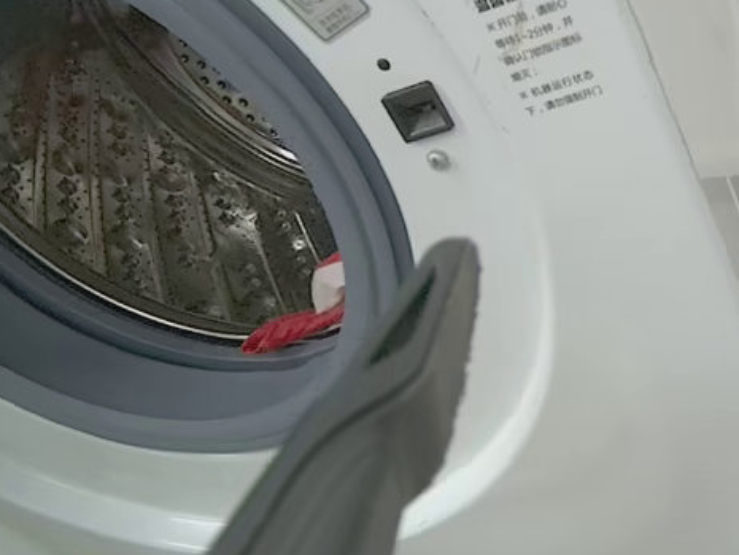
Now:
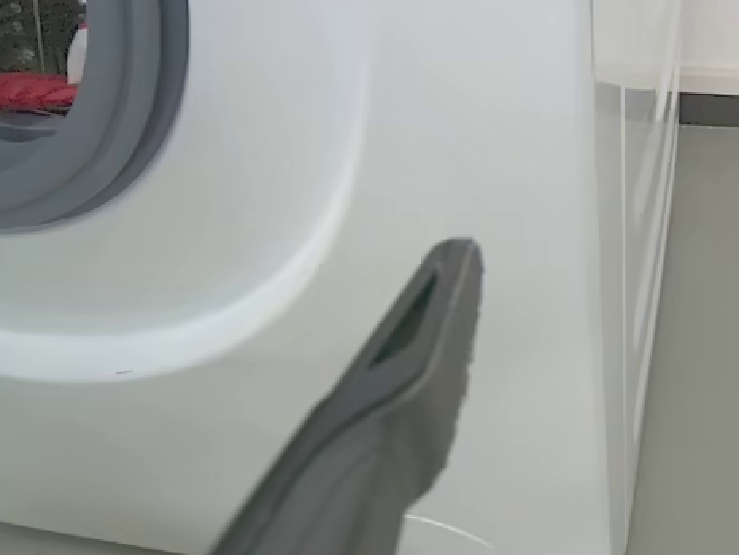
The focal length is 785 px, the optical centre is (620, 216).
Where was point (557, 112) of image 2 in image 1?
[686, 226]
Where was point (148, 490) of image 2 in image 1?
out of view
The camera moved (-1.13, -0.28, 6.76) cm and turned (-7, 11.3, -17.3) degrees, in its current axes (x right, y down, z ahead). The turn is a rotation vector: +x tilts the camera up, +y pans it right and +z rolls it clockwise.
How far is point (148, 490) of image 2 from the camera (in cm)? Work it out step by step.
Same point in image 1: out of view, so can't triangulate
Depth by eye ≈ 45.7 cm
